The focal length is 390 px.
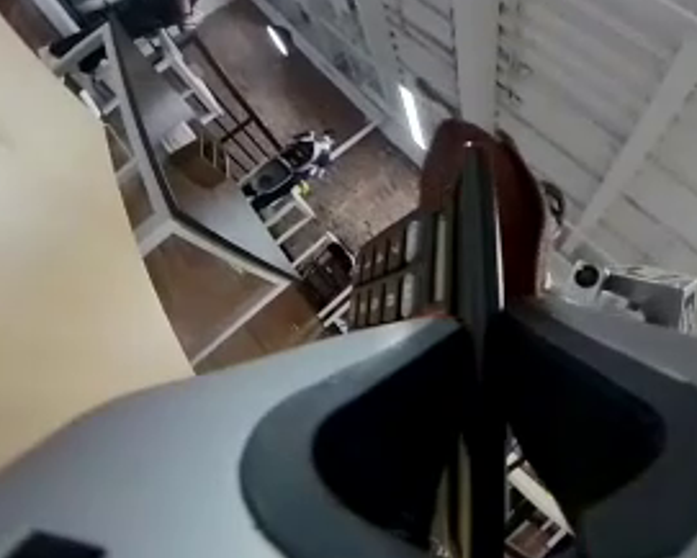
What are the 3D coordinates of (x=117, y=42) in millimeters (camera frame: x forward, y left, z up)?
(1371, 1010, 841)

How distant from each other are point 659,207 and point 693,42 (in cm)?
192.7

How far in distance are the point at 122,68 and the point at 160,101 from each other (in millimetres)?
215

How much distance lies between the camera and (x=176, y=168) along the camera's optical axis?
4.017 ft

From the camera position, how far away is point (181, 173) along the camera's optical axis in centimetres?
124.2

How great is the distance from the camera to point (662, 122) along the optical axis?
1.705m

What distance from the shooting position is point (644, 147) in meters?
2.032

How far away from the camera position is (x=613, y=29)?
1.680 m

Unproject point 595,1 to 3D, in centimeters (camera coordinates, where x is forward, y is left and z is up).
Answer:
(161.4, -147.5, 163.1)

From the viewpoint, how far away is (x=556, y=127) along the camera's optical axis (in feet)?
9.953

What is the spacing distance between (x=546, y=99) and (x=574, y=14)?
106.2 cm

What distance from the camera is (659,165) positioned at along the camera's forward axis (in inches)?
88.80

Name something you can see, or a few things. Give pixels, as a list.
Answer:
- calculator (469, 207)

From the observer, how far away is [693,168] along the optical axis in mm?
1989
